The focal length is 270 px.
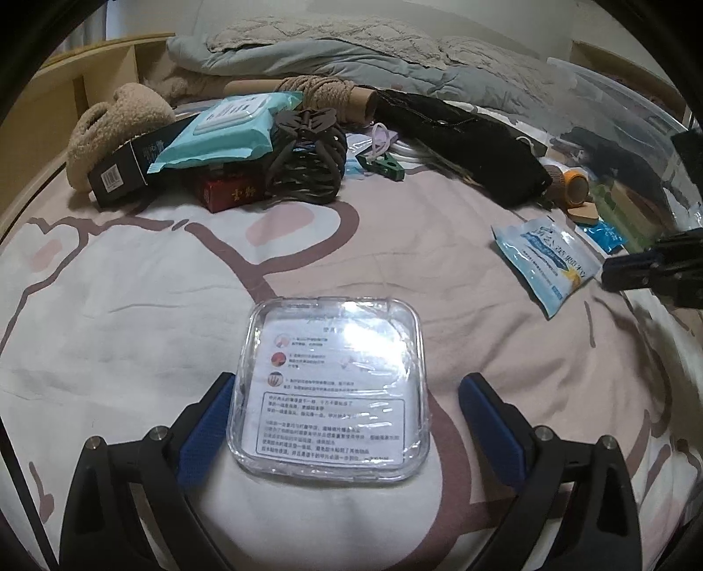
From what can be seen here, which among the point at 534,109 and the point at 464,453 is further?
the point at 534,109

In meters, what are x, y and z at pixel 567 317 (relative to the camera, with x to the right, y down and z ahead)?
(0.128, 0.010, 0.119)

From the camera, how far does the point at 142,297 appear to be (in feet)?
0.378

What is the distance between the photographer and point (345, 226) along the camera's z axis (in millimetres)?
159

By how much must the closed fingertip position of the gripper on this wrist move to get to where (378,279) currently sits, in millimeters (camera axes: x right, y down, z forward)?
(15, -45, 1)

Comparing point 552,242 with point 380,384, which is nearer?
point 380,384

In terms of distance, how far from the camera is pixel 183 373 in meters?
0.095

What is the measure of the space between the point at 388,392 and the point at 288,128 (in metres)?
0.170

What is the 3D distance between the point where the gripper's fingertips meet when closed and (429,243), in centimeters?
8.7

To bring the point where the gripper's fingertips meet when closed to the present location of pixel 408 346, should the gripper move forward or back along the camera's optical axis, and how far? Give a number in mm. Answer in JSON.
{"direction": "back", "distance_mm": 27}

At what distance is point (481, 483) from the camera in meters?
0.071

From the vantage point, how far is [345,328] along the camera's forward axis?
110 mm

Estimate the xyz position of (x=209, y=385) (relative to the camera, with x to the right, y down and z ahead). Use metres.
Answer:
(-0.056, 0.034, 0.094)

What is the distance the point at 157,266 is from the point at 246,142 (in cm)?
10.5

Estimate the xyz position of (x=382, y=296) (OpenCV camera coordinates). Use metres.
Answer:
(0.015, -0.002, 0.125)

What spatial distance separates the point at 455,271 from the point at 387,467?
0.104 meters

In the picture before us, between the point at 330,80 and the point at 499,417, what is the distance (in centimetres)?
31.5

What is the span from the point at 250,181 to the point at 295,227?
6.0 cm

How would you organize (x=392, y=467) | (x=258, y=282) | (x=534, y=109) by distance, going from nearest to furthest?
1. (x=392, y=467)
2. (x=258, y=282)
3. (x=534, y=109)

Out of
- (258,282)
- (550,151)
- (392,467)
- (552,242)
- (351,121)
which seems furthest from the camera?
(550,151)

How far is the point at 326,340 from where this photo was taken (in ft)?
0.350

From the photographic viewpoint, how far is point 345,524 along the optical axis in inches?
2.54

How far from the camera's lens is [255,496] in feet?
0.226

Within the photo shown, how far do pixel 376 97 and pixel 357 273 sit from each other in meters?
0.229

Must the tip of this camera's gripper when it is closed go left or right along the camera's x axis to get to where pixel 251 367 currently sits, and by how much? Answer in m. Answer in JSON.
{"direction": "left", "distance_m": 0.038}

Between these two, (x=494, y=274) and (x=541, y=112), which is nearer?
(x=494, y=274)

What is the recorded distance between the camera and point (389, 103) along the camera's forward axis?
24.5 centimetres
